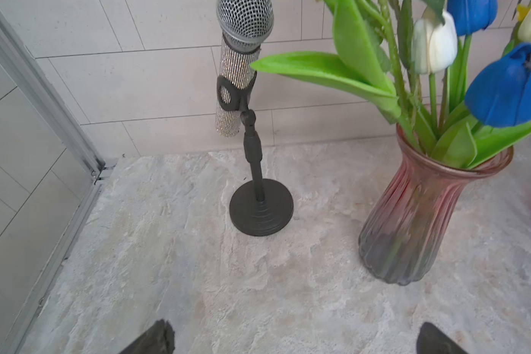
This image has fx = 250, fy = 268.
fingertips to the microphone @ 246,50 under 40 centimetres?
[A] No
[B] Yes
[B]
